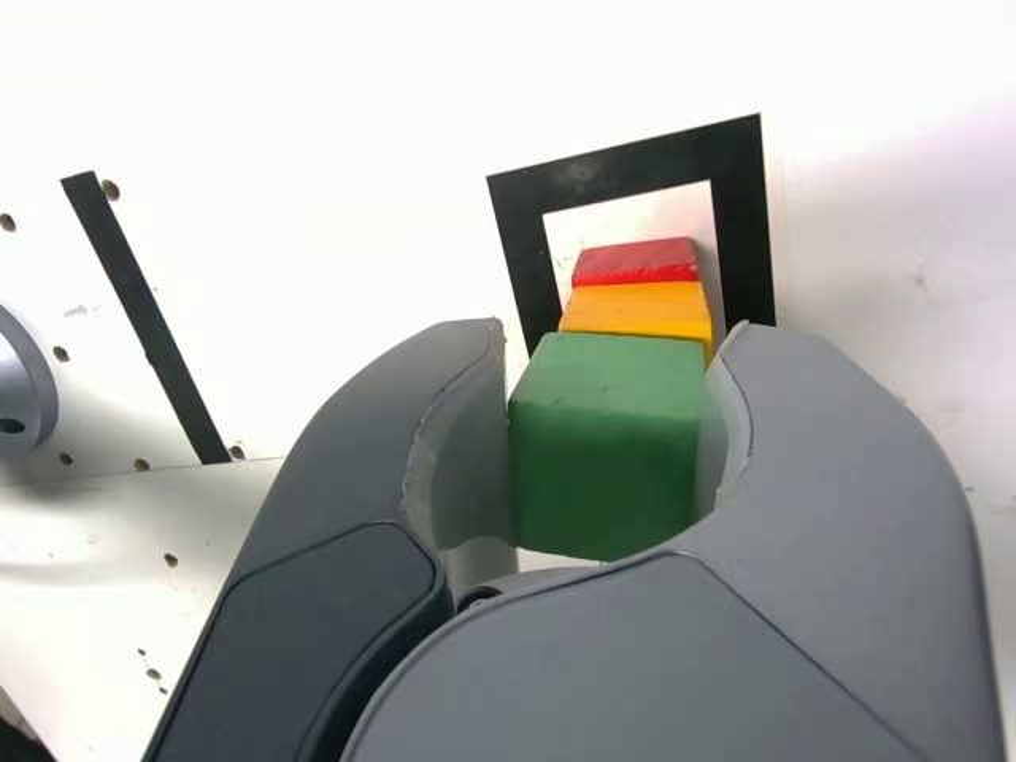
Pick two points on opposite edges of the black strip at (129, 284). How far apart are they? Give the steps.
Actual span ≈ 14.8 cm
Opposite edges: (76, 176), (218, 462)
Span in pixels = √((218 − 76)² + (462 − 176)²) = 319 px
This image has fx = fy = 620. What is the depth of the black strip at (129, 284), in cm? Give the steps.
Depth = focal length × actual span / span in pixels = 620 × 14.8 / 319 = 28.8 cm
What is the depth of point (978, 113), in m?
0.193
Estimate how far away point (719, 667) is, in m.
0.053
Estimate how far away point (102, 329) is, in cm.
30.4
